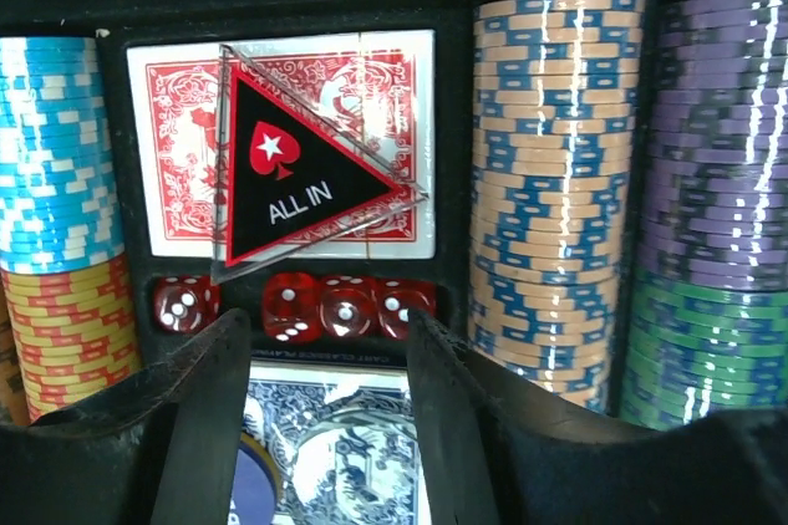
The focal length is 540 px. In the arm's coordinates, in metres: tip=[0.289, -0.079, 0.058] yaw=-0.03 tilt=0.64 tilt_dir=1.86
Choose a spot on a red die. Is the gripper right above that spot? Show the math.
Red die: pixel (291, 289)
Where the gripper would land: (343, 302)
Gap right in the image ≈ -0.017 m
Gap up in the image ≈ 0.002 m
Image right, in the arm's axes = (cos(yaw), sin(yaw)) = (cos(-0.03), sin(-0.03)) = (1.000, -0.030)
Image up, in the arm's axes = (-sin(yaw), cos(yaw)) = (0.030, 1.000)
Move = gap right × image right + gap up × image up = -0.017 × (1.000, -0.030) + 0.002 × (0.030, 1.000) = (-0.017, 0.003) m
New position = tip + move = (0.289, -0.079) + (-0.017, 0.003) = (0.272, -0.076) m
Distance to move = √((-0.017)² + 0.003²) = 0.017 m
Lined up (within 0.02 m)? 0.017 < 0.02, so yes
